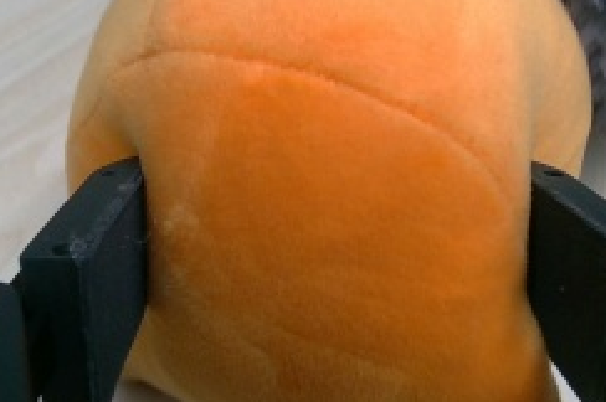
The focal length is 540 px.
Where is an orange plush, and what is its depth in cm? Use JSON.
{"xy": [336, 75], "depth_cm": 7.2}
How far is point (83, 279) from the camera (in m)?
0.064
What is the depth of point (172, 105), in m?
0.081
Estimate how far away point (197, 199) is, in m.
0.079
